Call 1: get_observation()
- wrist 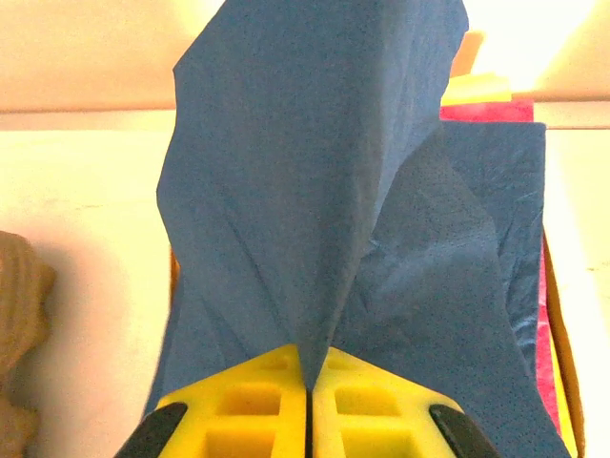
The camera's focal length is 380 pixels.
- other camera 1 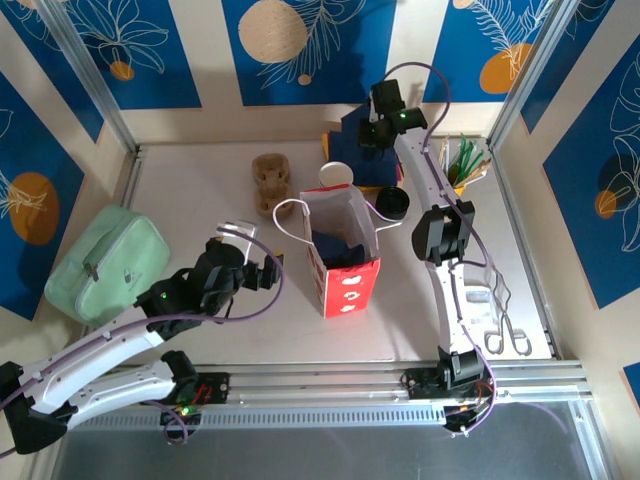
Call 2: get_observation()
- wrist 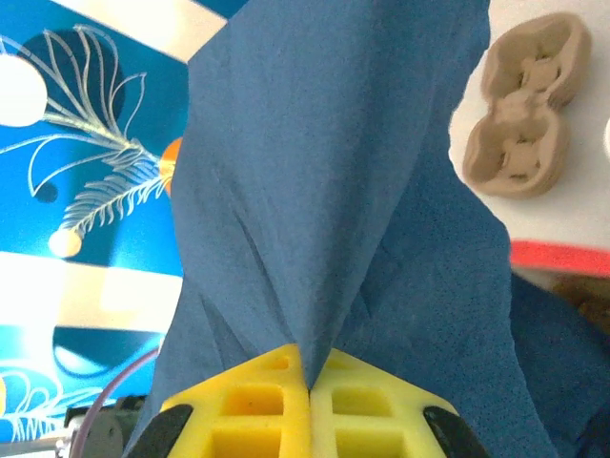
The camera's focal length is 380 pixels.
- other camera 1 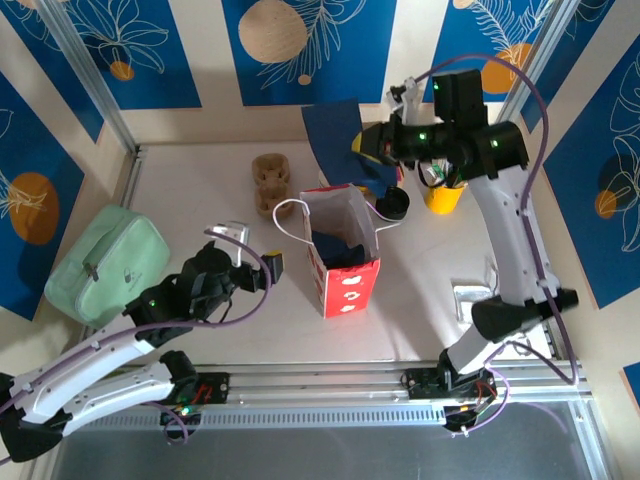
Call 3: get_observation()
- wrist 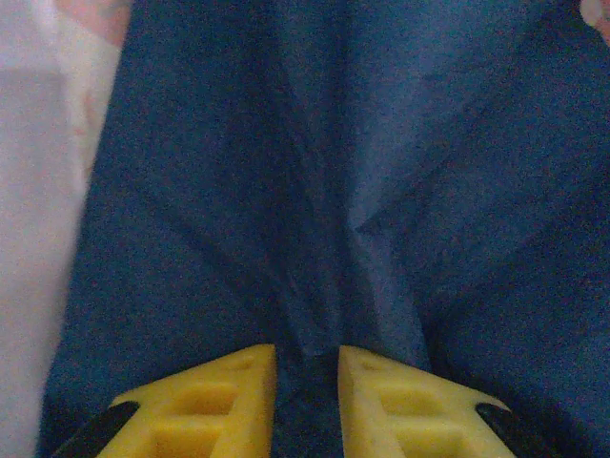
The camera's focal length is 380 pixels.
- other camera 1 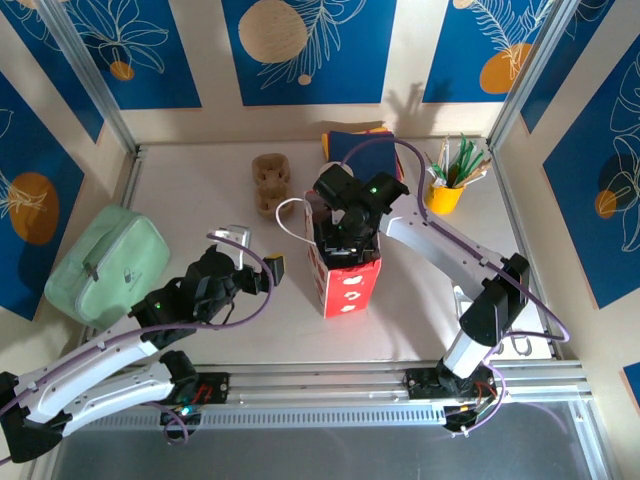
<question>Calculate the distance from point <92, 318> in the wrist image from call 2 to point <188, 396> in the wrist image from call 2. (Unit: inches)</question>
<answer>29.8 inches</answer>
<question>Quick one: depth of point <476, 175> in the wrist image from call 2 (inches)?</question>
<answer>18.5 inches</answer>
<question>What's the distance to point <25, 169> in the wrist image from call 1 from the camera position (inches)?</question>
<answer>13.4 inches</answer>
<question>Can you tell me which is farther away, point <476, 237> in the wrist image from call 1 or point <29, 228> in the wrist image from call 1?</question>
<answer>point <29, 228> in the wrist image from call 1</answer>
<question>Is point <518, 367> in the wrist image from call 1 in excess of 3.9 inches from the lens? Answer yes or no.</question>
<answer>yes</answer>
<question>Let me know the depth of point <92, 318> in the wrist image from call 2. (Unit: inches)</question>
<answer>27.8 inches</answer>
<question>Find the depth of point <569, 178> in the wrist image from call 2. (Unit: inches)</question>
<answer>17.3 inches</answer>
